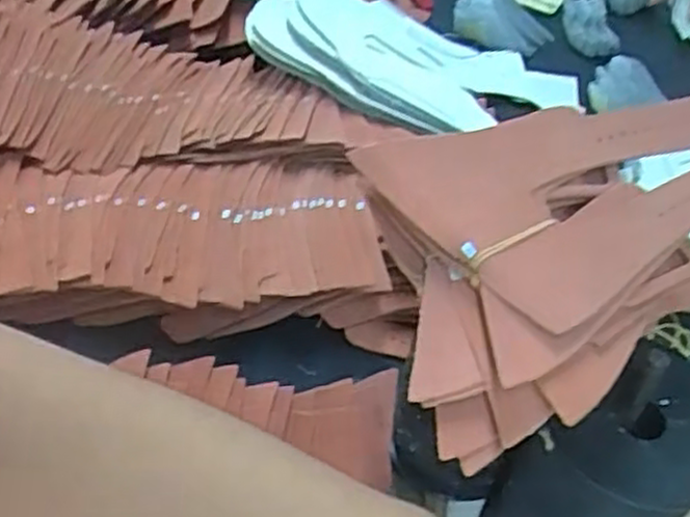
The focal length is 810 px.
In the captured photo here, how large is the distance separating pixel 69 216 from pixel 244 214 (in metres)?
0.128

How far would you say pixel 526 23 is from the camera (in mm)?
937

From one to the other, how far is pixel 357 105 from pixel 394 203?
0.312 m

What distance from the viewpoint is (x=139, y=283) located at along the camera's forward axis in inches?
21.99

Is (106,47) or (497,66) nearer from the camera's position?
(106,47)

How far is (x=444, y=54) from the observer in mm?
846

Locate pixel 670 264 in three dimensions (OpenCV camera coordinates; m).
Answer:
(0.152, 0.003, 0.371)

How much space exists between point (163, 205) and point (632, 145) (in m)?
0.351

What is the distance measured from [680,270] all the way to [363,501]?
0.180m

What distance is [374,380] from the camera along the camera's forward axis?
55.7 cm

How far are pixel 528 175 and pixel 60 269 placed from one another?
13.09 inches

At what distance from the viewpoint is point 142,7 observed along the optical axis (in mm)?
805

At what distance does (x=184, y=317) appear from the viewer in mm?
598

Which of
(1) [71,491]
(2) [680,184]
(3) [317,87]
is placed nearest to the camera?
(1) [71,491]

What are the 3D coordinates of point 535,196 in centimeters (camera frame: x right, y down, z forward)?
(9.5, -3.1, 40.2)

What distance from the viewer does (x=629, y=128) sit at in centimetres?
41.7

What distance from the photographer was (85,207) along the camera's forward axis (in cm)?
61.2

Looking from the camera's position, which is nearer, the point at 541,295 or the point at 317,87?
the point at 541,295

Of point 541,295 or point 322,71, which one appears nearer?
point 541,295

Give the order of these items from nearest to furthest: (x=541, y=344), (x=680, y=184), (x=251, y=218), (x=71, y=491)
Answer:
(x=71, y=491) < (x=541, y=344) < (x=680, y=184) < (x=251, y=218)

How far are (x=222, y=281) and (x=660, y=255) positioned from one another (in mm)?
311

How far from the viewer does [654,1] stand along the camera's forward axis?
3.197 feet

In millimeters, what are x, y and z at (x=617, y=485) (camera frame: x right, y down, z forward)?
(131, 109, 383)
